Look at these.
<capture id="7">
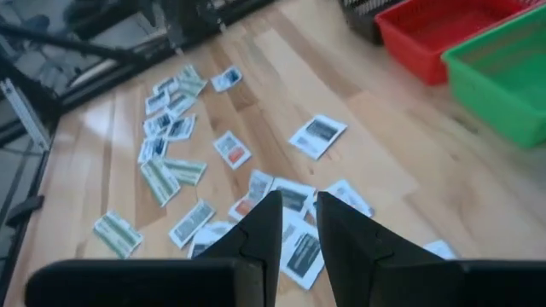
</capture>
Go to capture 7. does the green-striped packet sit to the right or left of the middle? left
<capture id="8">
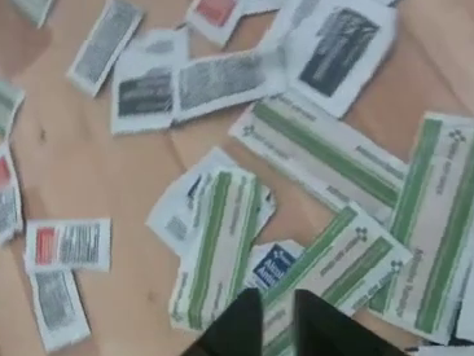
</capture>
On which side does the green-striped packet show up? right
